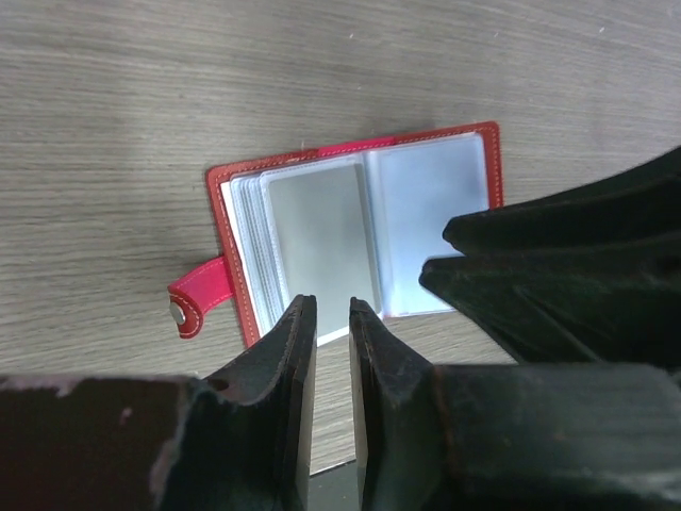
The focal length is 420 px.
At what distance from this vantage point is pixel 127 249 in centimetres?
18.1

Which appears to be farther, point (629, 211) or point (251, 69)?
point (251, 69)

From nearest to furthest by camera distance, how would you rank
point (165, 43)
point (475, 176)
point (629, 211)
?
point (629, 211) < point (165, 43) < point (475, 176)

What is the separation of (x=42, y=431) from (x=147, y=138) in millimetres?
170

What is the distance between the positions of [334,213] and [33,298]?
0.14m

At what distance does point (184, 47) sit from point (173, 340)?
132 mm

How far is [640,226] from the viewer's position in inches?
6.09

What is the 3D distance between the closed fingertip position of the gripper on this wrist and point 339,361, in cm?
10.7

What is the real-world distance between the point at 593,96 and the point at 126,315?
35.2 centimetres

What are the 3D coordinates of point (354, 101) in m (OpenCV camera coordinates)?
(0.007, -0.083, 0.221)

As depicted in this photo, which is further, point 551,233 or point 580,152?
point 580,152

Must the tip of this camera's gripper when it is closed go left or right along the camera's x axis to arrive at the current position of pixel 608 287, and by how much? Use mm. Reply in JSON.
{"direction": "right", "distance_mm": 84}

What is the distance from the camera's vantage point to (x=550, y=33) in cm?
28.3

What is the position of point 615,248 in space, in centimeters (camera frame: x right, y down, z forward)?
(8.3, -0.3, 12.6)

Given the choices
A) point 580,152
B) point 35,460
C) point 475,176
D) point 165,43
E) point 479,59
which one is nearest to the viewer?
point 35,460

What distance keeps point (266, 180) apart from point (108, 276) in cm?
8.2

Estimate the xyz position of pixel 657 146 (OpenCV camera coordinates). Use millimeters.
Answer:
(287, -101, 375)

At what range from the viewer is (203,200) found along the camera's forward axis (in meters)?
0.19

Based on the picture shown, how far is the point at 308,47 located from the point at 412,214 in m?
0.10

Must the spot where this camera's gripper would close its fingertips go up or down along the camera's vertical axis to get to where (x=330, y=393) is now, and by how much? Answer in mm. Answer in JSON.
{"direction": "down", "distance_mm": 63}

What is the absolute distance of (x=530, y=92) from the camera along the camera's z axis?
0.932 feet

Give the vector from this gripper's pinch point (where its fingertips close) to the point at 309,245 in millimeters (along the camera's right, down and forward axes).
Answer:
(-13, -25, 65)

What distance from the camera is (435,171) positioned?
21.8 cm

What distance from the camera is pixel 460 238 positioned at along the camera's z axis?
193 millimetres

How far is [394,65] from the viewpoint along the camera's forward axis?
229 mm

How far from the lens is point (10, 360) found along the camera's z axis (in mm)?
167

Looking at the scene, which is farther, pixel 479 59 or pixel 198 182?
pixel 479 59
